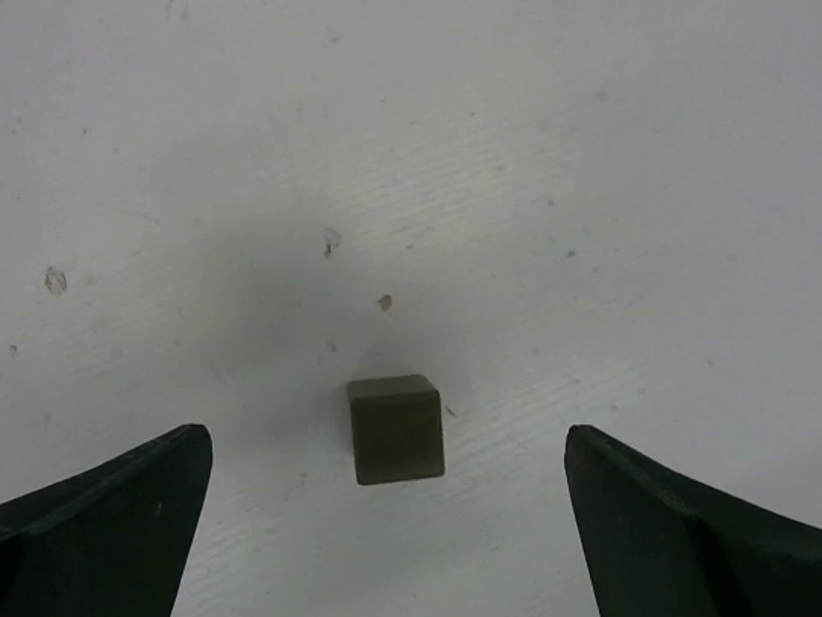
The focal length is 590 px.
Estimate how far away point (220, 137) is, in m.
0.193
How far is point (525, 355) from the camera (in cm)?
22.4
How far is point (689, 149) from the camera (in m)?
0.219
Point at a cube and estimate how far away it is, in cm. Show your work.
Location: (396, 431)
Edges: (352, 433), (441, 424)
Apparent span = √((441 - 352)² + (433 - 424)²) = 89 px
Physical span ≈ 2.9 cm
Depth = focal length · physical span / apparent span = 590 · 2.9 / 89 = 19.2 cm
